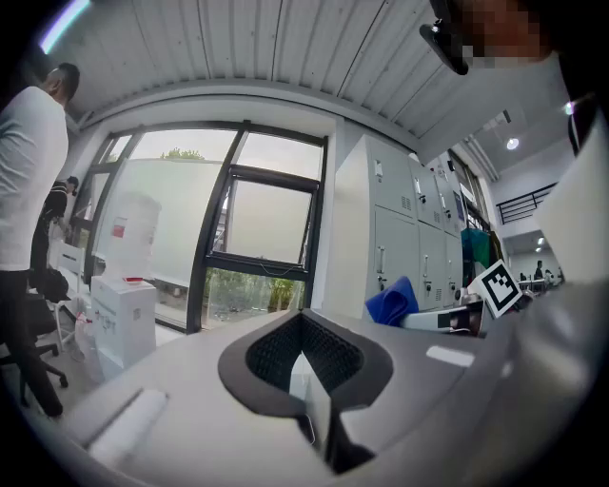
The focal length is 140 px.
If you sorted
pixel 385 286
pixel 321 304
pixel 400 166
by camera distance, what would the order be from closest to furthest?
1. pixel 385 286
2. pixel 400 166
3. pixel 321 304

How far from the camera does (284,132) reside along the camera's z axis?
4.735ft

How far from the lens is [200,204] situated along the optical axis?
1.147 meters

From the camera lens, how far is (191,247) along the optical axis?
1078mm

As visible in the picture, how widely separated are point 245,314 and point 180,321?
23.95 inches

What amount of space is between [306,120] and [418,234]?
5.098ft

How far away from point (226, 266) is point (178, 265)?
493 millimetres

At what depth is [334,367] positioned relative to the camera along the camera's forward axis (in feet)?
0.225

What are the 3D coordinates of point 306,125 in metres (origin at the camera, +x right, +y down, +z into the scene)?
(0.053, -1.309, 1.359)

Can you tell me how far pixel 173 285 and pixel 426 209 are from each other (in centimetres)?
199.9

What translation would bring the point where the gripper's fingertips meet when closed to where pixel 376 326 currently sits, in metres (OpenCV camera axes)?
(0.036, -0.002, -0.037)

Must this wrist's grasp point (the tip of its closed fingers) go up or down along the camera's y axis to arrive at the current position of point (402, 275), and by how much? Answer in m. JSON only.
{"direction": "down", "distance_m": 0.098}

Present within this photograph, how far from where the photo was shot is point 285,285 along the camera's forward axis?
50.69 inches

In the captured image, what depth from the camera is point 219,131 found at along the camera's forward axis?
51.51 inches

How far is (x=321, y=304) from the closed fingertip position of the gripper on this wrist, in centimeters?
90.4

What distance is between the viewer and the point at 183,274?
1.027 meters

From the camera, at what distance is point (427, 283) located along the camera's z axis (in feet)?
1.902

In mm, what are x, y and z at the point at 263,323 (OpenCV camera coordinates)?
(-25, 52, 82)

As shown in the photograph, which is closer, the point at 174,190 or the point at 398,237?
the point at 398,237

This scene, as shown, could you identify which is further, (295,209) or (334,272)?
(295,209)

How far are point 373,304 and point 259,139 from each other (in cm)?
185.3

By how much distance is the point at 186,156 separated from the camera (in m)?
1.181

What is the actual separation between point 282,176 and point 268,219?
0.432m

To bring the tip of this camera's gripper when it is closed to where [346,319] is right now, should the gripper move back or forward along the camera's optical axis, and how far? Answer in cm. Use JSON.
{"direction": "back", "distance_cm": 2.1}

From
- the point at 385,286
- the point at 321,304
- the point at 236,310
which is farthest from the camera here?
the point at 236,310

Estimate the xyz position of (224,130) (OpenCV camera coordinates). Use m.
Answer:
(-0.914, -1.300, 1.318)

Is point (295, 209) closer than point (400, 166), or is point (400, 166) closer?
point (400, 166)
